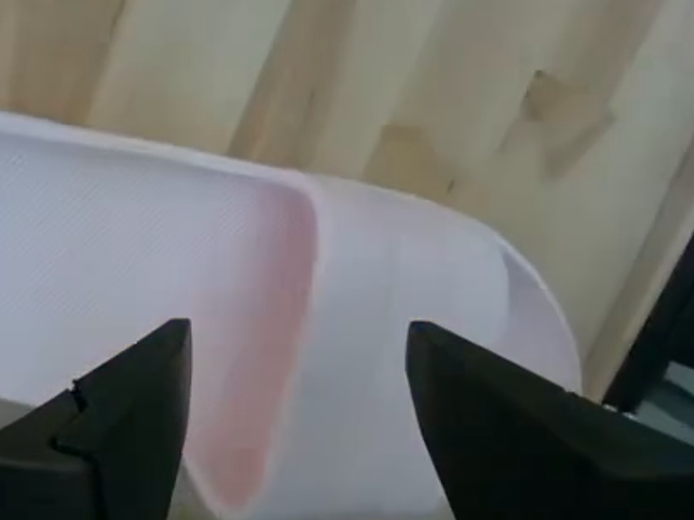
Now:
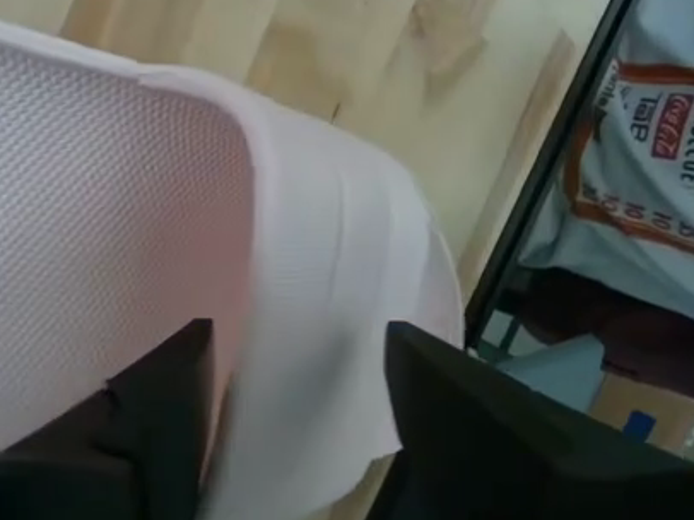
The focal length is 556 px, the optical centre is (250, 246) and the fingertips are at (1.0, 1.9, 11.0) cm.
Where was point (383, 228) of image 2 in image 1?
[448, 274]
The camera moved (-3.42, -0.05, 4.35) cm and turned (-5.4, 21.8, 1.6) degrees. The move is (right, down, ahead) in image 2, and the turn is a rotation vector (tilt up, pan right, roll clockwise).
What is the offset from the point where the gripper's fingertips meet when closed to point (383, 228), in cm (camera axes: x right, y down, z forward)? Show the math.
In image 1: (448, 274)
Lens distortion: small
Without the rotation = (448, 274) rotated by (5.4, -21.8, -1.6) degrees = (228, 218)
Disparity in x = 228 − 383 = -155 px
Pixels from centre = 228 − 250 = -22 px
Depth = (focal length × move right − pixels from centre × move ahead) / disparity = (556 × (-3.42) − (-22) × 4.35) / (-155) = (-1901.52 − (-95.7)) / (-155) = -1805.82 / (-155) = 11.7 cm
Right of the camera = (x − centre x) × depth / focal length = (383 − 250) × 11.7 / 556 = 2.8 cm
Down from the camera = (y − centre y) × depth / focal length = (228 − 246) × 11.7 / 556 = -0.4 cm
Offset = (right, down, depth) − fingertips = (2.8, -0.4, 11.7) − (1.0, 1.9, 11.0) = (1.8, -2.3, 0.7) cm
Between the fingers? no
